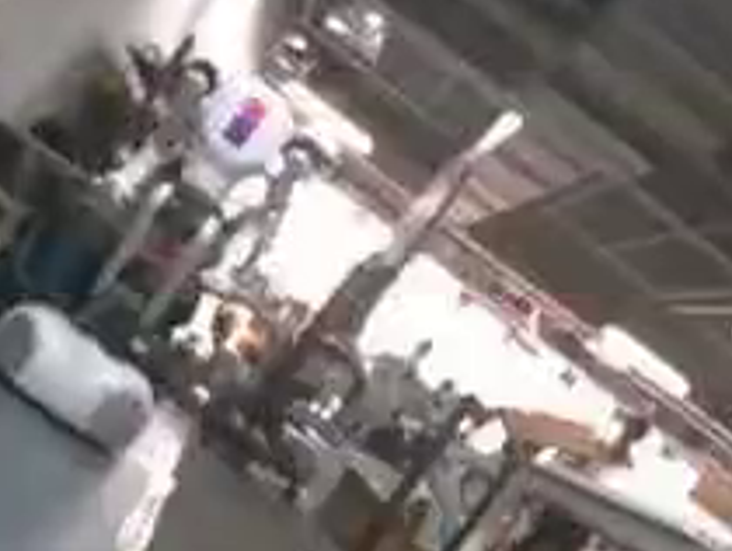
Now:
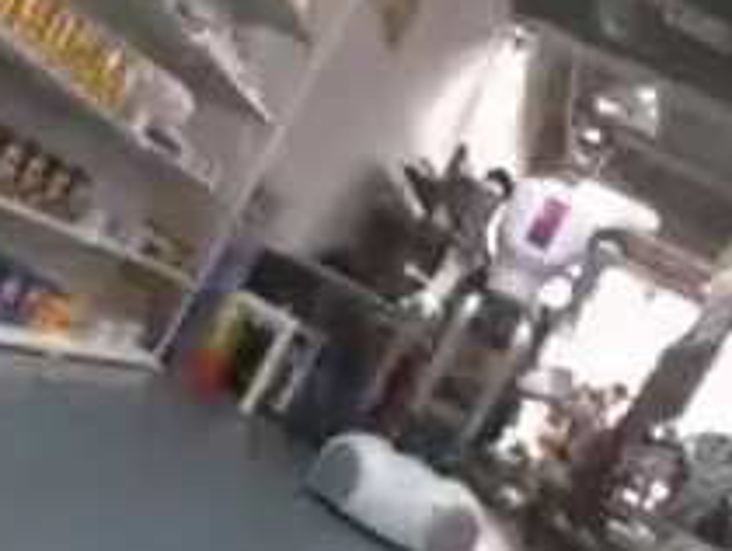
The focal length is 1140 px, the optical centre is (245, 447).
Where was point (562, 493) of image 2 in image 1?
[244, 394]
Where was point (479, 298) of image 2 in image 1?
[172, 187]
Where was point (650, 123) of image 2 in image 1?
[373, 48]
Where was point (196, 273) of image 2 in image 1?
out of view
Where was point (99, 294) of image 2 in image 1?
out of view
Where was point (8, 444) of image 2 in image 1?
out of view
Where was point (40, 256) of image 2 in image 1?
out of view
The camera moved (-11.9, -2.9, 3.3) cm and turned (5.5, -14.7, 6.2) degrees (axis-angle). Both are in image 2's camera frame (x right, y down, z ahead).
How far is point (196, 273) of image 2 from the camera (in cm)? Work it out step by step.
In image 1: out of view, so can't triangulate
Depth by eye ≈ 444.4 cm
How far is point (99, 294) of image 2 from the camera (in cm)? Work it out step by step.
In image 1: out of view, so can't triangulate
Depth by eye ≈ 399.1 cm
